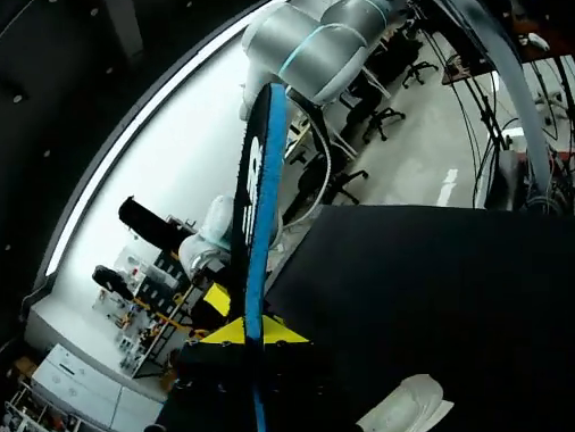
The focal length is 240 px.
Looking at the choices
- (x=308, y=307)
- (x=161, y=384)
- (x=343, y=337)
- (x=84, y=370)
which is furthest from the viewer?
(x=161, y=384)

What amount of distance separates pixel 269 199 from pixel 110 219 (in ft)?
11.520

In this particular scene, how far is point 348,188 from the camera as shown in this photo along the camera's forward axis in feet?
9.048

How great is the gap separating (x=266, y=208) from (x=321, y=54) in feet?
1.047

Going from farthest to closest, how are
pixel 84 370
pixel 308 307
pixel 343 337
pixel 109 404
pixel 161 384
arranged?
1. pixel 161 384
2. pixel 84 370
3. pixel 109 404
4. pixel 308 307
5. pixel 343 337

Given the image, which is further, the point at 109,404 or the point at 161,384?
the point at 161,384

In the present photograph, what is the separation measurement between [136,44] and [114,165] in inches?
66.62

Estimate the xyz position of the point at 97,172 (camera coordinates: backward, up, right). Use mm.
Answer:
(-2185, 563, -2256)

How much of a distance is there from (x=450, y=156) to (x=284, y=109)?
210.7cm

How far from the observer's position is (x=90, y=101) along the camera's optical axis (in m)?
2.075

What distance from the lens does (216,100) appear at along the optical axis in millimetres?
3064

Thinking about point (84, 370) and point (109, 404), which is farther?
point (84, 370)

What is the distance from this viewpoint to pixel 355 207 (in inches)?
33.49

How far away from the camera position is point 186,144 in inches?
116.60

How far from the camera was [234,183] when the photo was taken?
10.406ft

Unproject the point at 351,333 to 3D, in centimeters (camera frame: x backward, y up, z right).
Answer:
(-50.1, -27.1, 15.8)

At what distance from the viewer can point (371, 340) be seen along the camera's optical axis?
44.7 cm

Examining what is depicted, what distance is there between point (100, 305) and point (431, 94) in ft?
17.640

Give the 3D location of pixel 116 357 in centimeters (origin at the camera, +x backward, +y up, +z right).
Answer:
(-235.6, -205.9, -240.6)

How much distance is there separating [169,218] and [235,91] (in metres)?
2.057

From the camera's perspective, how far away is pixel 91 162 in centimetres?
220.5

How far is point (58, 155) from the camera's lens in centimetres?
196.5

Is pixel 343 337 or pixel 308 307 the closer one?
pixel 343 337
